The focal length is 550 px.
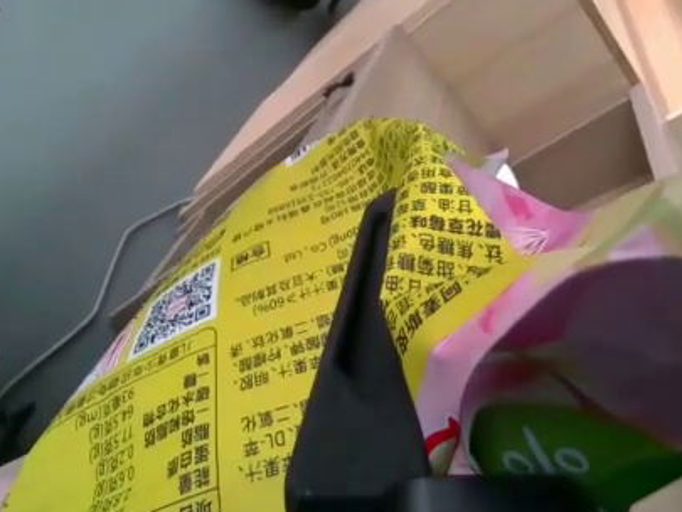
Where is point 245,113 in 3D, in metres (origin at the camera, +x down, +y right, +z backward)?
(-0.436, -0.290, -1.678)

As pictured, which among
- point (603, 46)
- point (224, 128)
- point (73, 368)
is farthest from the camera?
point (224, 128)

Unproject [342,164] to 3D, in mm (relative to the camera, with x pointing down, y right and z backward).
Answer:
(-25, 1, -150)

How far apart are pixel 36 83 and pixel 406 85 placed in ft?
2.806

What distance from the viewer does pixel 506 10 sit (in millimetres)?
842

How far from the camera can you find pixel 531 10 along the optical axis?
2.725 feet

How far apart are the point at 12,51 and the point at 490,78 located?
3.312 feet

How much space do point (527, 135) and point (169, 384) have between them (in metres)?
0.937

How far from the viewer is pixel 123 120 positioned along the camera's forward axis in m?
1.338

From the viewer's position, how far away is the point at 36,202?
1.108 m

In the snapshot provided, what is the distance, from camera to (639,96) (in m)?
0.809

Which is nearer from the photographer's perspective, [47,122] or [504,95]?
[504,95]

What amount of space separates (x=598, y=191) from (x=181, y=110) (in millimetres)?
1078

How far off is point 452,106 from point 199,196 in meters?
0.655

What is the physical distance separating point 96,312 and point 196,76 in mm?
787

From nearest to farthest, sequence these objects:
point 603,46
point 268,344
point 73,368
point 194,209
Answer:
point 268,344
point 603,46
point 73,368
point 194,209

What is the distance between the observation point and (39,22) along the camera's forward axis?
50.04 inches

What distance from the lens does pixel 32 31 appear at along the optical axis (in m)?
1.251

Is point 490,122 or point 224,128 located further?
point 224,128

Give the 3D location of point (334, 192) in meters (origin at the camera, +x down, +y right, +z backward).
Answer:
(-0.017, -0.002, -0.146)

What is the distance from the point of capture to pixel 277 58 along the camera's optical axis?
6.248 feet

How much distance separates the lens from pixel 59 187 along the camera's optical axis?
1.154 metres
